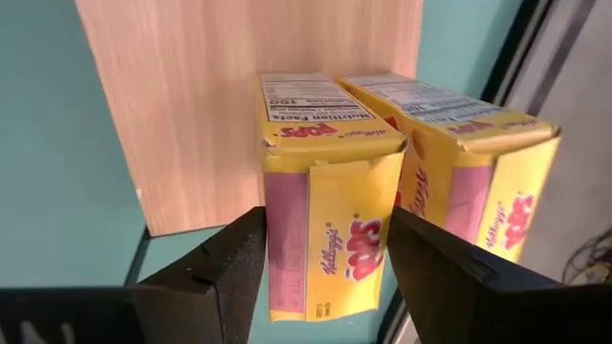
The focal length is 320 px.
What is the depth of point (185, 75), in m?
0.183
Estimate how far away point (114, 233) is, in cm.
25.4
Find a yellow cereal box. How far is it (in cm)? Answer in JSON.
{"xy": [329, 195], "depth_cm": 9.2}
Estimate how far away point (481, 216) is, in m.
0.115
